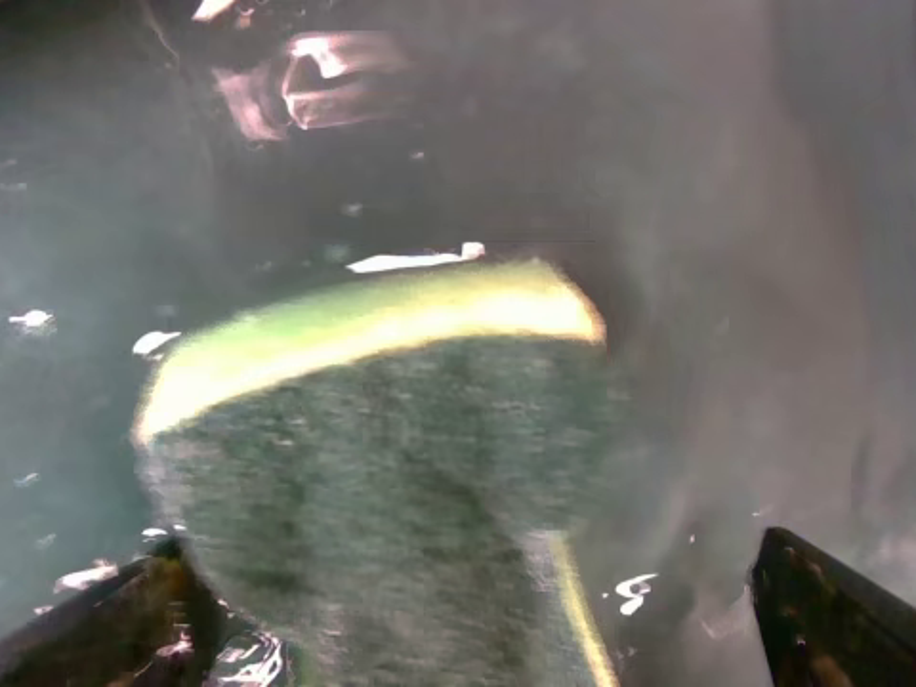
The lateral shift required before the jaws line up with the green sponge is 1.4 centimetres left.
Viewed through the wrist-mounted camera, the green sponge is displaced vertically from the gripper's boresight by 2.7 centimetres up.
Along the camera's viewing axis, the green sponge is 8.1 centimetres out.
